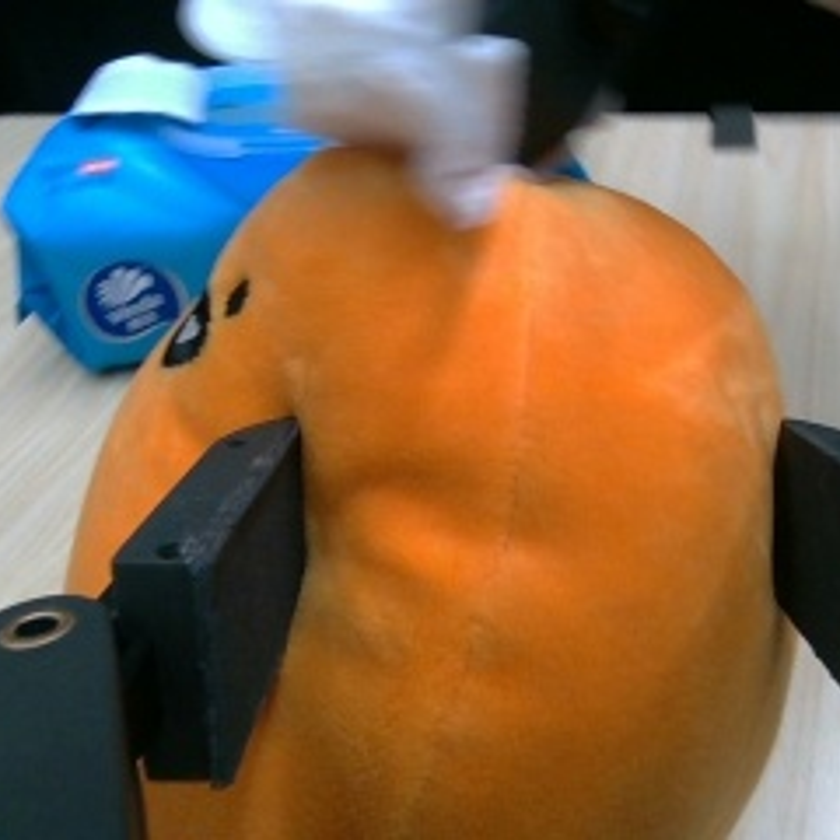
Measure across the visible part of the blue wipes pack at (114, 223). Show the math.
Real size ≈ 12.4 cm
Opposite edges: (40, 316), (241, 68)
Size in the image = √((241 - 40)² + (316 - 68)²) = 319 px
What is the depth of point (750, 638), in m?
0.086
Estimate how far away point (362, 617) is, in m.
0.079
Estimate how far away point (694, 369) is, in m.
0.084
